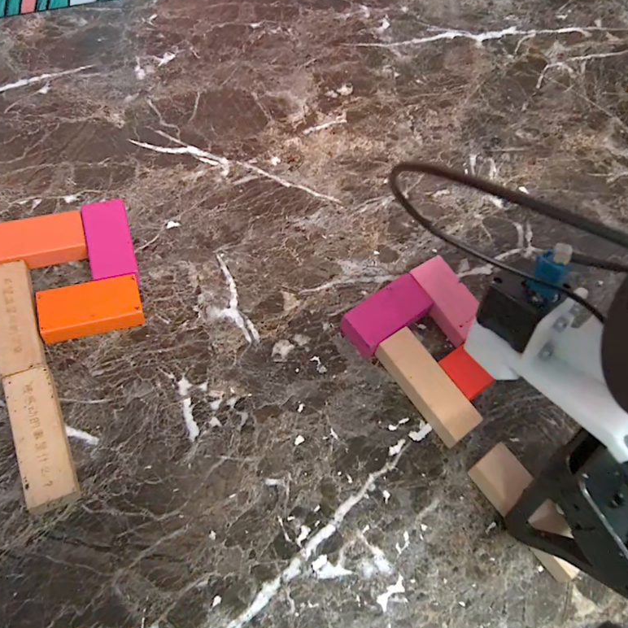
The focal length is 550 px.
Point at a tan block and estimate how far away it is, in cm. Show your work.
Pixel: (405, 357)
Opposite edges: (388, 338), (466, 433)
Apparent span = √((466 - 388)² + (433 - 338)²) = 123 px
Real span ≈ 7.4 cm
Distance from the camera = focal length × real span / apparent span = 550 × 7.4 / 123 = 33.1 cm
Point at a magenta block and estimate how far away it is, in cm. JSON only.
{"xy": [400, 303], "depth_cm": 37.3}
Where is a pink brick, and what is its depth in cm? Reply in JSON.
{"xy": [454, 303], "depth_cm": 37.9}
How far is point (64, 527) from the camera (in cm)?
29.3
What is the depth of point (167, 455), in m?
0.318
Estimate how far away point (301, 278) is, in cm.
39.0
